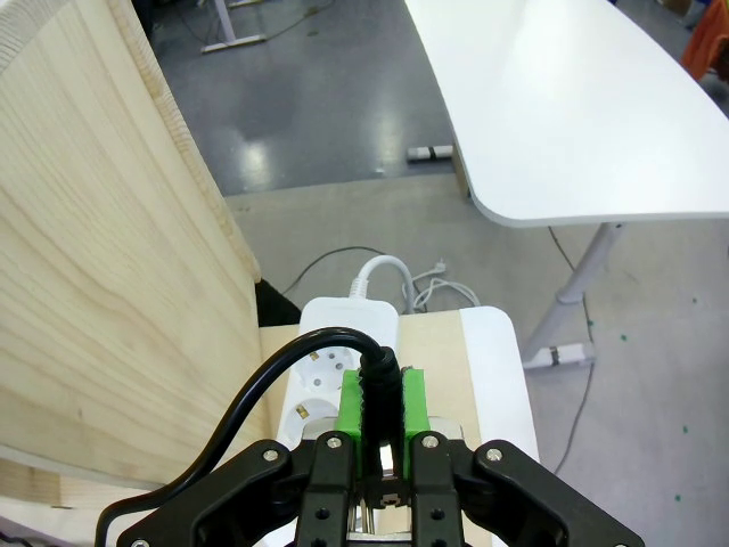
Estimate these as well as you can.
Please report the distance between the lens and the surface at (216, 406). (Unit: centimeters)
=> The surface at (216, 406) sits about 20.9 cm away.
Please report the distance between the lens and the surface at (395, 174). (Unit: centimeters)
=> The surface at (395, 174) sits about 170.8 cm away.
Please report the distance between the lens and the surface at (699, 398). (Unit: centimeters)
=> The surface at (699, 398) sits about 108.8 cm away.
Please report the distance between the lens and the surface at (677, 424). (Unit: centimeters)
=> The surface at (677, 424) sits about 105.9 cm away.
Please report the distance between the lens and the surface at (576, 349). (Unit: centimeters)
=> The surface at (576, 349) sits about 119.9 cm away.
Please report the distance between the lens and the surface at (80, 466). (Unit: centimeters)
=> The surface at (80, 466) sits about 9.0 cm away.
